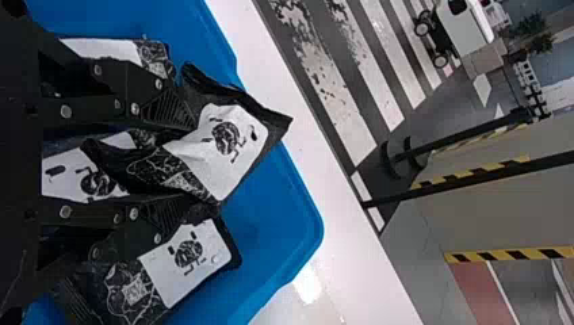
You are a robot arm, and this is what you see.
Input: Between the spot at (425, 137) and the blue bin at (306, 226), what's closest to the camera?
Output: the blue bin at (306, 226)
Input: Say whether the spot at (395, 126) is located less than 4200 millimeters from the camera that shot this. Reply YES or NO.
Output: YES
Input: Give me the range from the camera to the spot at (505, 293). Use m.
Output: 3.247 meters
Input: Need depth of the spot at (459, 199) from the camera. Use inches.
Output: 85.2 inches
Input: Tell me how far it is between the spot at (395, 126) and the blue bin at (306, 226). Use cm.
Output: 247.5 centimeters
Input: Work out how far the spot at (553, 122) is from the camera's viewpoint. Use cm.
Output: 221.0 centimeters
